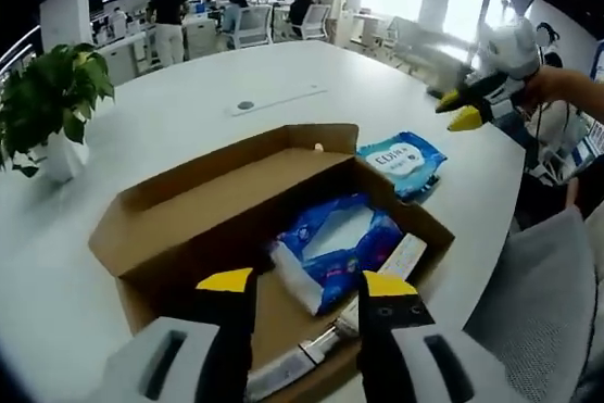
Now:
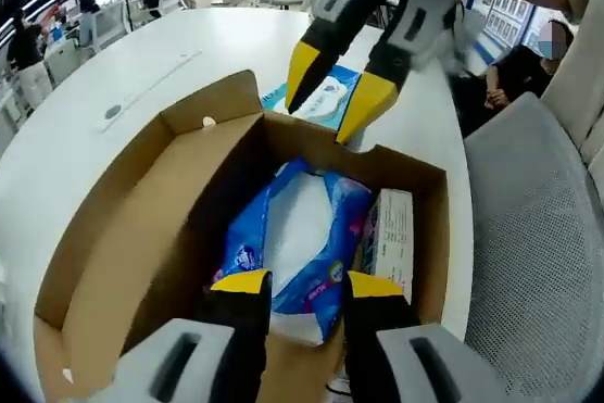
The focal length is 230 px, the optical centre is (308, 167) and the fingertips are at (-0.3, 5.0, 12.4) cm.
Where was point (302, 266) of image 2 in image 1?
[334, 250]
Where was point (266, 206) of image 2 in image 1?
[330, 211]
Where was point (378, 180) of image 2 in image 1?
[409, 227]
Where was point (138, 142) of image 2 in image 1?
[263, 139]
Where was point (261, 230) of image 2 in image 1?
[321, 221]
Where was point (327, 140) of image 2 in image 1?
[388, 190]
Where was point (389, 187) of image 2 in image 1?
[413, 233]
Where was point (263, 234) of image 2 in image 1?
[321, 223]
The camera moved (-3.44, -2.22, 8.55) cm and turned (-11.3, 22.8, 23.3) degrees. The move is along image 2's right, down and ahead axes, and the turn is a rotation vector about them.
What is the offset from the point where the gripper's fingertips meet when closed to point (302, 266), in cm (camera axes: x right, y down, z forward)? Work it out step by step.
Match in image 1: (334, 250)
Lens distortion: small
With the camera's turn undone = (334, 250) rotated by (11.3, -22.8, -23.3) degrees = (265, 205)
Disparity in y = 205 − 266 = -61 px
Pixels from centre = 205 − 167 = 38 px
Depth = (focal length × move down − pixels from centre × move ahead) / disparity = (230 × (-2.22) − 38 × 8.55) / (-61) = (-510.6 − 324.9) / (-61) = -835.5 / (-61) = 13.7 cm
Right of the camera ≈ -0.4 cm
Down from the camera ≈ 6.3 cm
Offset = (right, down, depth) − fingertips = (-0.4, 6.3, 13.7) − (-0.3, 5.0, 12.4) = (-0.1, 1.3, 1.3) cm
Would the fingertips close on that exact spot? maybe
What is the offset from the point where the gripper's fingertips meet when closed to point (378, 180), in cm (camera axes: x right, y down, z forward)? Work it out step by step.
Match in image 1: (409, 227)
Lens distortion: too large to triangulate
Depth by eye ≈ 18.5 cm
Right of the camera ≈ 5.8 cm
Down from the camera ≈ 1.1 cm
Offset = (right, down, depth) − fingertips = (5.8, 1.1, 18.5) − (-0.3, 5.0, 12.4) = (6.1, -3.9, 6.1) cm
Would the fingertips close on that exact spot? no
